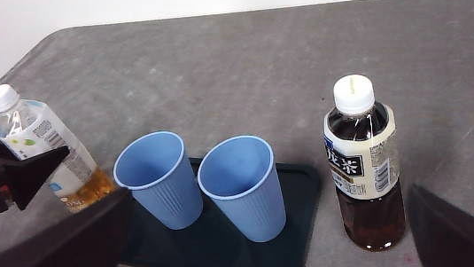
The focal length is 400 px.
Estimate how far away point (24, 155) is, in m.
0.467
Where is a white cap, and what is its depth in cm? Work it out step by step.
Pixel: (353, 94)
Endpoints: (350, 74), (357, 114)
Size in the image = sqrt((357 - 350)**2 + (114 - 74)**2) = 41 px
Actual size ~ 3.3 cm
Distance = focal length * actual size / size in the image = 400 * 3.3 / 41 = 32.2 cm
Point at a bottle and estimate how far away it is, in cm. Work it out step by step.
Pixel: (360, 128)
Endpoints: (330, 166), (397, 159)
Size in the image = sqrt((397 - 330)**2 + (166 - 159)**2) = 67 px
Actual size ~ 5.7 cm
Distance = focal length * actual size / size in the image = 400 * 5.7 / 67 = 34.0 cm
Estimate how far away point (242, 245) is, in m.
0.465
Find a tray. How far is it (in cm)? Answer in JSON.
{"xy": [210, 250], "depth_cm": 47.0}
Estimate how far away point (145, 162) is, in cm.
48.8
